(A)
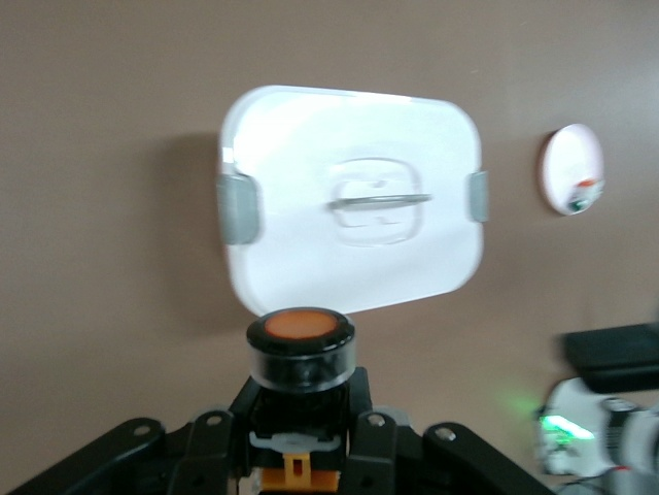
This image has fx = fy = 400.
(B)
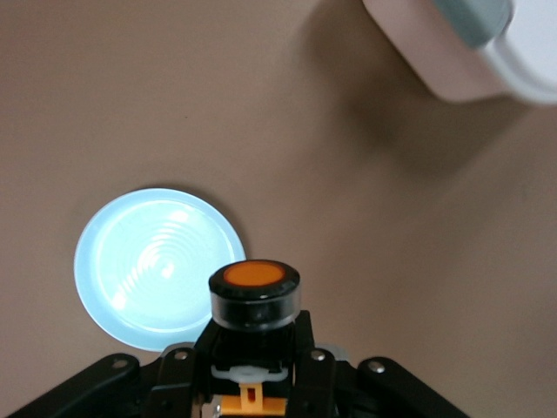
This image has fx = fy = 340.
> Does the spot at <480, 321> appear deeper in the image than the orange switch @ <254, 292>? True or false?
true
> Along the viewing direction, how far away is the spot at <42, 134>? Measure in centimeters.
35.7
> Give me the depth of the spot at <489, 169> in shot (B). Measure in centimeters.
41.3
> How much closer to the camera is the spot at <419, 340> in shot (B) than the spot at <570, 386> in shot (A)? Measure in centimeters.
41.6
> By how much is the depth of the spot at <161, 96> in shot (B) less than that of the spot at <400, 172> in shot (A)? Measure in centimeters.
8.9
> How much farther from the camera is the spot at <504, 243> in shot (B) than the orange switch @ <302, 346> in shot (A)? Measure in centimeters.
31.0
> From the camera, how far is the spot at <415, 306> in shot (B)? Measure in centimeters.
42.7
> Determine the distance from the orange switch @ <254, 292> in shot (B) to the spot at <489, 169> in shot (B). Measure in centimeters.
40.6
